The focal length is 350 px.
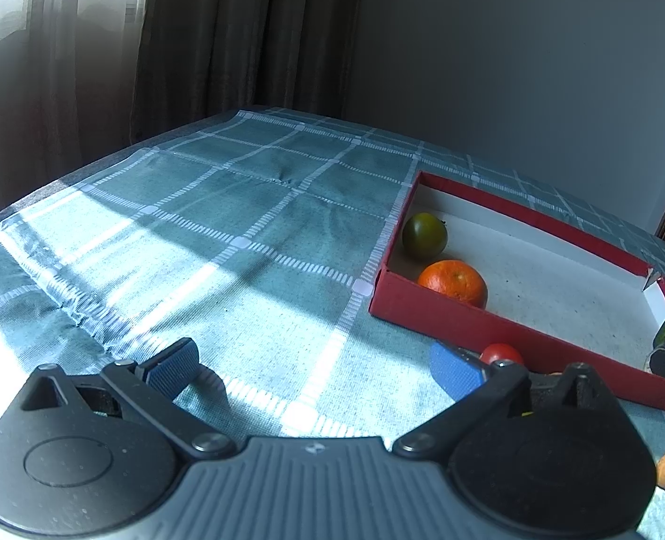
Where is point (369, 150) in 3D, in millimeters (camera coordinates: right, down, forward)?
(53, -169, 474)

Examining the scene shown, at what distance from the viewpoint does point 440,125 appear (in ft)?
3.667

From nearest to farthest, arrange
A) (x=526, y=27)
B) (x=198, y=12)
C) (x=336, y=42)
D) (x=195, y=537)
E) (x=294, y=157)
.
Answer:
(x=195, y=537) → (x=294, y=157) → (x=198, y=12) → (x=526, y=27) → (x=336, y=42)

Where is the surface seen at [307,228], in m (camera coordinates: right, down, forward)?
(-0.020, -0.033, 0.277)

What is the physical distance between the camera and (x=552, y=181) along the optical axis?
0.993 meters

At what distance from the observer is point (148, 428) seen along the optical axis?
6.7 cm

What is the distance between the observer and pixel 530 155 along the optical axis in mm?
997

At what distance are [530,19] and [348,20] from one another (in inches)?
25.47

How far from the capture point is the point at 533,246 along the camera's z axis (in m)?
0.319

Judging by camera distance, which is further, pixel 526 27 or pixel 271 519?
pixel 526 27

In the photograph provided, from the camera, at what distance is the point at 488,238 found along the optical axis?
0.311 meters

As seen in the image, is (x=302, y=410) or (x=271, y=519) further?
(x=302, y=410)

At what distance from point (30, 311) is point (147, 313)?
7.7cm

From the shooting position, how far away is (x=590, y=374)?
0.271 feet

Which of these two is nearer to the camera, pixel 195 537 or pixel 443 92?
pixel 195 537

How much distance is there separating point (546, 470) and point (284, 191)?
30.2 cm

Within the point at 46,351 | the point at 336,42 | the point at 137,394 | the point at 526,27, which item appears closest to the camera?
the point at 137,394

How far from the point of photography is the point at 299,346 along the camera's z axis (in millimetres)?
179

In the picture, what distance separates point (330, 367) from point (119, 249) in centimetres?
16.2

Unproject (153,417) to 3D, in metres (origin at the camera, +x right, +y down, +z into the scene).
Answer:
(-0.040, 0.034, 0.067)

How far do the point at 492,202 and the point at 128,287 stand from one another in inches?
12.75

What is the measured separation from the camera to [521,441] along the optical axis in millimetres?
56

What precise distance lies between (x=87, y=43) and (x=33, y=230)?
0.554 m
